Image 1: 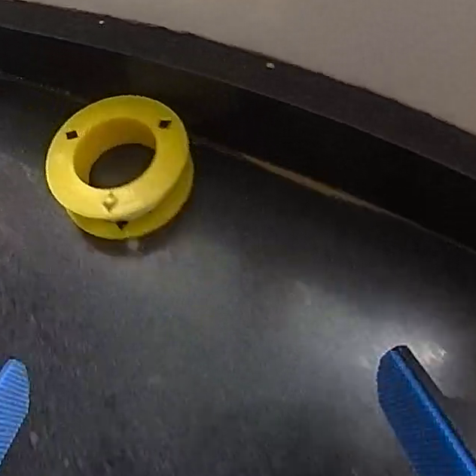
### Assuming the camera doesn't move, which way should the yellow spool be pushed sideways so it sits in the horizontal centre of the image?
Right.

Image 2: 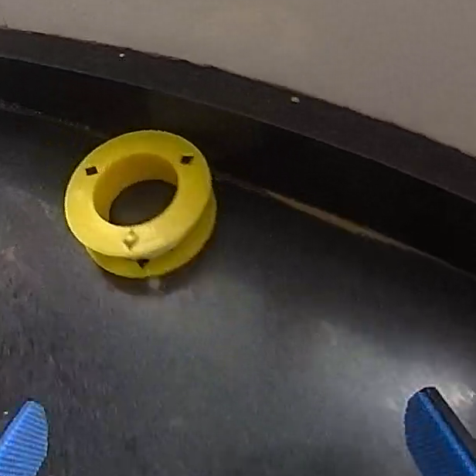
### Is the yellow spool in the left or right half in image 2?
Left.

